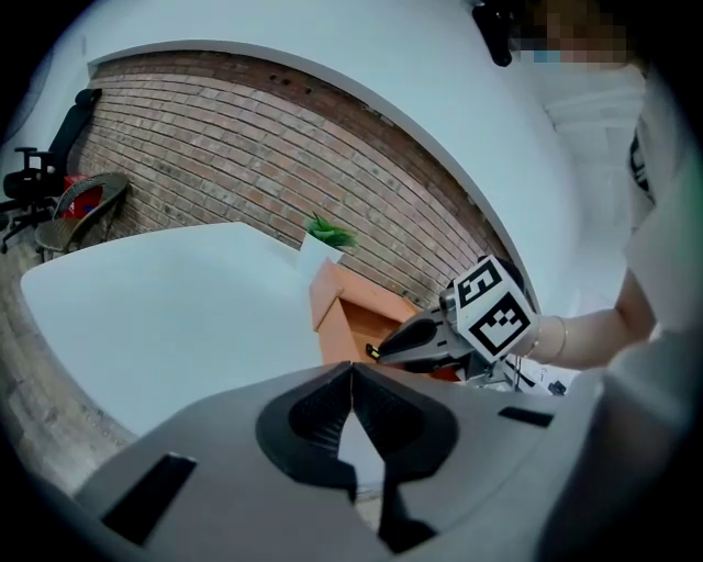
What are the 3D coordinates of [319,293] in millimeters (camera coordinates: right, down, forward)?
(-56, 22, 281)

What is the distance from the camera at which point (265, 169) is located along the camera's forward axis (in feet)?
1.910

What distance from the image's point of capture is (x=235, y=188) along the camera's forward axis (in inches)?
22.90

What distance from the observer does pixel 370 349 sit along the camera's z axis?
0.231m

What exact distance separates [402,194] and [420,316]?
0.684 meters

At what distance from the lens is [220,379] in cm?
10.1

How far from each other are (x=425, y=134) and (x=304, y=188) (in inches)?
22.35

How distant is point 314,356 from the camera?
19.0cm

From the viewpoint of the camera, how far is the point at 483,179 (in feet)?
2.065

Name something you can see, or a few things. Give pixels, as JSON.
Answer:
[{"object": "white table", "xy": [164, 318]}]

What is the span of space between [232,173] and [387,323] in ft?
2.752

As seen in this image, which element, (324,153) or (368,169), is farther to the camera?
(368,169)

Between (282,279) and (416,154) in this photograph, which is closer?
(282,279)

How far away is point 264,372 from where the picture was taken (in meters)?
0.132

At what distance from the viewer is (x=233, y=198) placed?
594mm

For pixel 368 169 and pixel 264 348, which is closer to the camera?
pixel 264 348

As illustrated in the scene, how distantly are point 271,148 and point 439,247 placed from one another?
3.170 ft

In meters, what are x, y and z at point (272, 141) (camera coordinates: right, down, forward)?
(-0.335, -0.597, 0.543)
